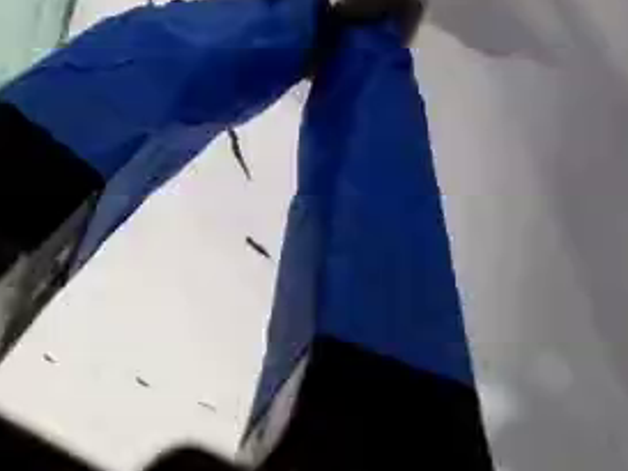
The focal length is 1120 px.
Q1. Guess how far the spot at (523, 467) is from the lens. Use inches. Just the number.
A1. 7.9

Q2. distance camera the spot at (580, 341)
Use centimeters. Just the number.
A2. 18.1

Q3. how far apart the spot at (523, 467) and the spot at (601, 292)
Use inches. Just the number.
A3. 1.6

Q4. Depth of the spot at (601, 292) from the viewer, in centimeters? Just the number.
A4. 17.5

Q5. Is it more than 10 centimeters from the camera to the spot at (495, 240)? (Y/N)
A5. Y

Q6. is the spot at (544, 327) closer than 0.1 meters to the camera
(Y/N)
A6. N

